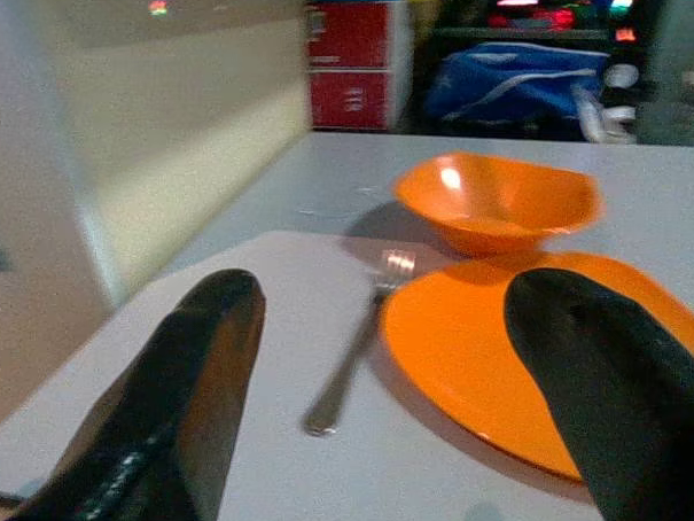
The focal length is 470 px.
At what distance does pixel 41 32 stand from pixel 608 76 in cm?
89.0

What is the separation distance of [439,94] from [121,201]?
62.6 cm

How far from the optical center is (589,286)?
0.274 ft

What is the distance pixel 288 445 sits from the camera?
0.257 m

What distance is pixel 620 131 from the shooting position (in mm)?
709

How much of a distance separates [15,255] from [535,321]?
42.2 cm

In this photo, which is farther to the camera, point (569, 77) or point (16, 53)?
point (569, 77)

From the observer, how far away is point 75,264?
0.368 meters

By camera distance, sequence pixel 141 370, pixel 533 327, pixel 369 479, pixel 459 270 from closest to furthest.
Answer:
pixel 141 370 → pixel 533 327 → pixel 369 479 → pixel 459 270

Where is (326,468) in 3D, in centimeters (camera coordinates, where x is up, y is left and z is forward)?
(-10.9, 1.1, 24.5)

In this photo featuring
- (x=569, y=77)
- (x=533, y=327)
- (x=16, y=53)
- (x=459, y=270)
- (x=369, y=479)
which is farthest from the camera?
(x=569, y=77)

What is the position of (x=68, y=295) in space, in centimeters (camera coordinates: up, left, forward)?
(-2.9, 23.3, 38.8)

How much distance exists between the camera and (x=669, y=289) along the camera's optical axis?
0.363 meters

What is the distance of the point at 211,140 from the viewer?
0.509 meters

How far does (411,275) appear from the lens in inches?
15.33

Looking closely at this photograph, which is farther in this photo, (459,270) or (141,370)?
(459,270)

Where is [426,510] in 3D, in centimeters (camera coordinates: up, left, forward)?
(-12.0, -3.8, 22.4)

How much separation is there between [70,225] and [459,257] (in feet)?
1.032

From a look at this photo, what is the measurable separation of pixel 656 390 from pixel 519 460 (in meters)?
0.205

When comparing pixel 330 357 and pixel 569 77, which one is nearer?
pixel 330 357

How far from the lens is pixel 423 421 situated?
0.870 feet

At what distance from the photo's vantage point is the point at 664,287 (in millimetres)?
366

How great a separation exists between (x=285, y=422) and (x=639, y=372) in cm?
23.2
